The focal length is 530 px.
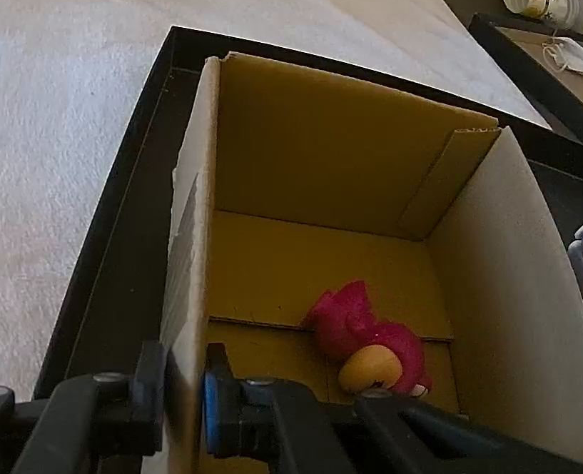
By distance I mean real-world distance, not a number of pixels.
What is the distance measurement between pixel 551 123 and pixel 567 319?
1.404 feet

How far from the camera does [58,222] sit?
0.837 feet

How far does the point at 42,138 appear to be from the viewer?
28.9 cm

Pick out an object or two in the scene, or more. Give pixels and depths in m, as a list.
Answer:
- black tray (114, 194): 0.254 m
- pink figurine (371, 340): 0.226 m
- face mask (571, 55): 0.697 m
- open cardboard box (342, 151): 0.255 m

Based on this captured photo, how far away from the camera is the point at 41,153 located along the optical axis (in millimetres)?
281

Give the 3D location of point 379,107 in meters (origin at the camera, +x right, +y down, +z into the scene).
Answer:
(0.042, -0.059, 0.239)

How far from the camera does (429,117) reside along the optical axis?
0.244 metres

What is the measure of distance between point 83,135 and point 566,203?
37.9cm

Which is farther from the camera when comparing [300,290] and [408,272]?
[408,272]

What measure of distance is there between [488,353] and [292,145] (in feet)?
0.447

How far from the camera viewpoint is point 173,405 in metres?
0.126

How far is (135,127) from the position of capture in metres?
0.282

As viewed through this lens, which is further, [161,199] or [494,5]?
[494,5]

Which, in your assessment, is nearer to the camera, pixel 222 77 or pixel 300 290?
pixel 222 77

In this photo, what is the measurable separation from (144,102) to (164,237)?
8.7 centimetres

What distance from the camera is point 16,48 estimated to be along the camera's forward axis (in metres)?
0.337

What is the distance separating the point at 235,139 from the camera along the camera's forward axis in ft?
0.801

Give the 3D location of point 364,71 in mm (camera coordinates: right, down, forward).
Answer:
(56, -119, 372)
